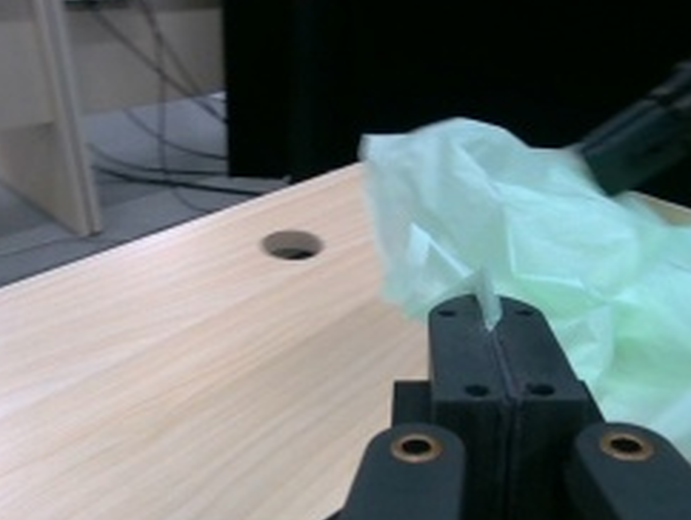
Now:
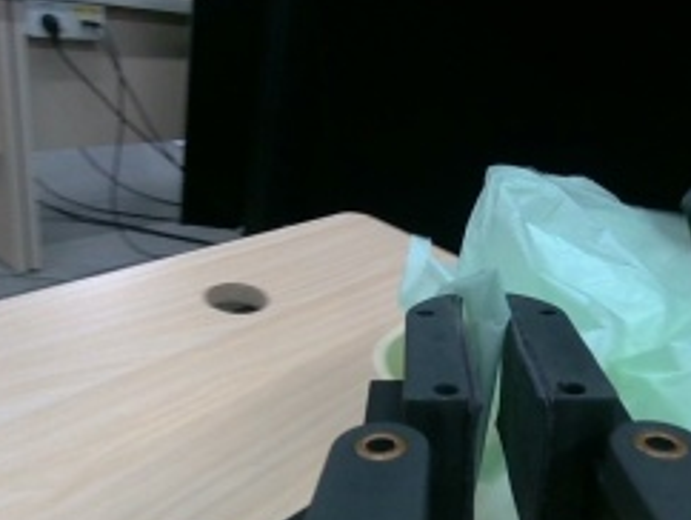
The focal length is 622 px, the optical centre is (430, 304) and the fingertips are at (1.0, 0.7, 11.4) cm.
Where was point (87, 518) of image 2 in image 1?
[175, 458]
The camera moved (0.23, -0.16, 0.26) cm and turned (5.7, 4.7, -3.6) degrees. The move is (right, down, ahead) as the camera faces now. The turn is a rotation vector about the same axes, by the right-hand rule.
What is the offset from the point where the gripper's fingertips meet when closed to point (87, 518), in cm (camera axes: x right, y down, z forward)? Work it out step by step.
In image 1: (175, 458)
Lens distortion: small
Without the rotation = (175, 458) rotated by (-5.7, -4.7, 3.6) degrees = (92, 514)
Disparity in x = 92 - 87 = 5 px, too small to triangulate
Depth ≈ 29.3 cm
Right of the camera ≈ -16.3 cm
Down from the camera ≈ 10.2 cm
From the fingertips = (right, down, depth) - fingertips = (-16.3, 10.2, 29.3) - (1.0, 0.7, 11.4) = (-17.3, 9.5, 17.9) cm
Would the fingertips close on that exact spot? no
